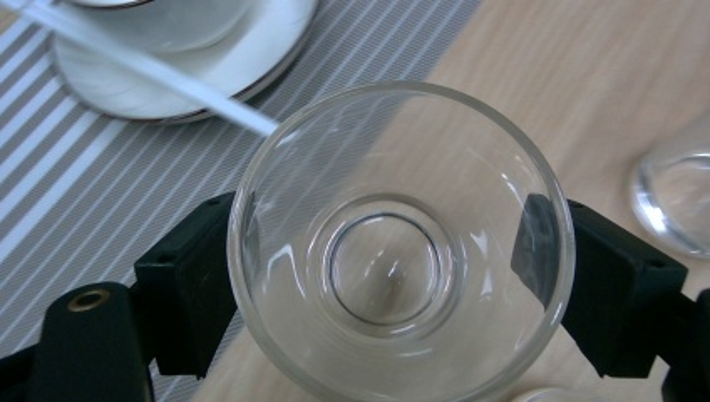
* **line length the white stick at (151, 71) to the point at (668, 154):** 29.2 cm.
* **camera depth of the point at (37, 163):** 24.3 cm.
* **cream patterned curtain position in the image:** Not in view.
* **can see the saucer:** Yep.
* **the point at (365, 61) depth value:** 23.4 cm.
